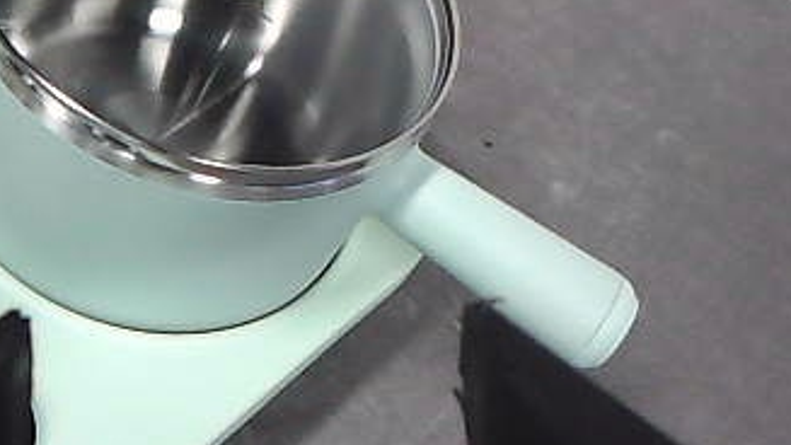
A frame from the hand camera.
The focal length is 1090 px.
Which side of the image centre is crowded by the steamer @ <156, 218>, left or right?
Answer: left
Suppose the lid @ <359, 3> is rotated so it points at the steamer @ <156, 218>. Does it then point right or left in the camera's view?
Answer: left
